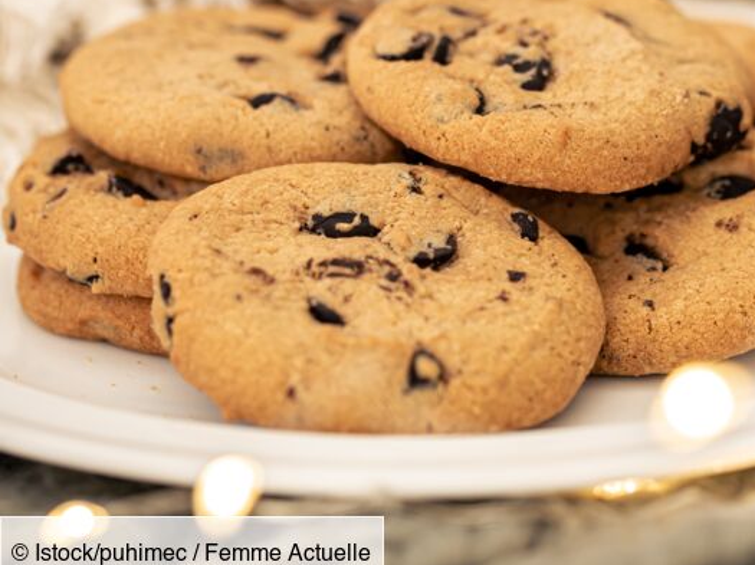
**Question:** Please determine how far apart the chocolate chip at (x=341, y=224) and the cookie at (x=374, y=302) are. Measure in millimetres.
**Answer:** Straight line: 19 mm.

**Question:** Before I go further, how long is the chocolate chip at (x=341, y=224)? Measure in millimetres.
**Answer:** It's about 12 mm long.

